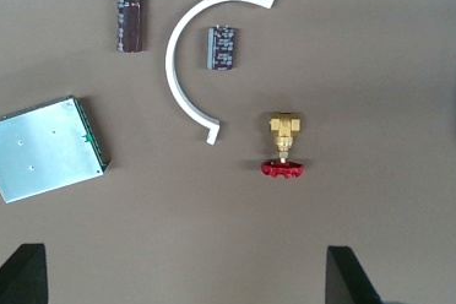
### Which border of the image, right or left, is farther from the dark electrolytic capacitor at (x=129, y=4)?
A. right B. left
A

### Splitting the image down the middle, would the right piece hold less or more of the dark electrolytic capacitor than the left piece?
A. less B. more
A

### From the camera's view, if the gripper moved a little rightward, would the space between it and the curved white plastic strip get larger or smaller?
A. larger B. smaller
B

